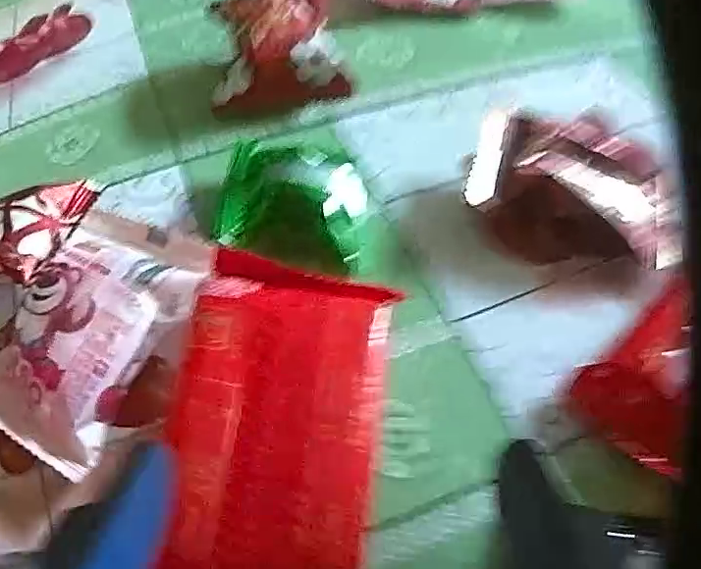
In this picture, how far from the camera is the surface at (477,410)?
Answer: 0.159m.
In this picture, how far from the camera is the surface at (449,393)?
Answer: 0.162m.
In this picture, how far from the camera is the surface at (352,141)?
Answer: 0.216m.
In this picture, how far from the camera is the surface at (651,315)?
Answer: 0.161m.
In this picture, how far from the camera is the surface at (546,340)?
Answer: 0.171m.
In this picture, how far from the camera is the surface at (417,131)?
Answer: 0.219m.
